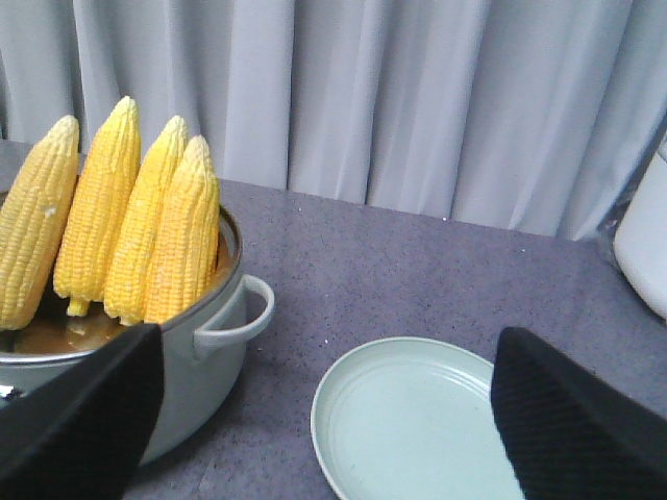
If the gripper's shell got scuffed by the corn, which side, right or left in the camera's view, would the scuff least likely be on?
right
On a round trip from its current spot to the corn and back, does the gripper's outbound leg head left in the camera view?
yes
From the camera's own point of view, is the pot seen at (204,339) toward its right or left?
left
